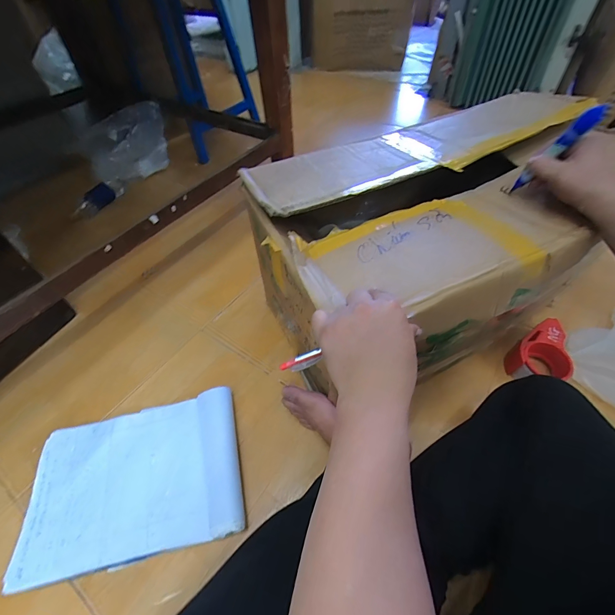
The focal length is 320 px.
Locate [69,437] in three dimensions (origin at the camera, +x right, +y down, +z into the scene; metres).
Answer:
(-0.410, 0.223, 0.558)

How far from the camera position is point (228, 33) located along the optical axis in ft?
3.395

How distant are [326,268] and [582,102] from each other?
56.3 centimetres

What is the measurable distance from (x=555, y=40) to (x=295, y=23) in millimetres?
1118

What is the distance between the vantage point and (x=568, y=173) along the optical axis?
1.401ft

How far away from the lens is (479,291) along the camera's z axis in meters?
0.387

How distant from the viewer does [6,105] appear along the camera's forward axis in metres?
1.118

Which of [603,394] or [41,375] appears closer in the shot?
[603,394]

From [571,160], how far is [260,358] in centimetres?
58.5

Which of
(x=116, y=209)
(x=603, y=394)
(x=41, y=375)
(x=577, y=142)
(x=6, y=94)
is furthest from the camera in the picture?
(x=6, y=94)

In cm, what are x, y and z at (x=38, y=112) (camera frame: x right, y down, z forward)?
(-96.0, -69.5, 115.5)

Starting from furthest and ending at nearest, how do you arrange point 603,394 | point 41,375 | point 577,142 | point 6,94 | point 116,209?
point 6,94 → point 116,209 → point 41,375 → point 603,394 → point 577,142

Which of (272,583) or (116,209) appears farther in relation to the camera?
(116,209)

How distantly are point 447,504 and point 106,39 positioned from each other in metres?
1.528

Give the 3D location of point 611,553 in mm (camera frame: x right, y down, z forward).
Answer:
(344, 280, 367)

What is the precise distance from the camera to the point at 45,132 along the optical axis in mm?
1183

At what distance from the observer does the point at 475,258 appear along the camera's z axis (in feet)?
1.323

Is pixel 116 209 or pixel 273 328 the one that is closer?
pixel 273 328

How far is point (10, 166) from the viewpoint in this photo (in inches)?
46.57

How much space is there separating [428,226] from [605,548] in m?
0.434

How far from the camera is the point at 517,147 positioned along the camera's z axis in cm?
56.2

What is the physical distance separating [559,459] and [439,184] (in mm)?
441

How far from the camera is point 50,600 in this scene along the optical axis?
436 mm
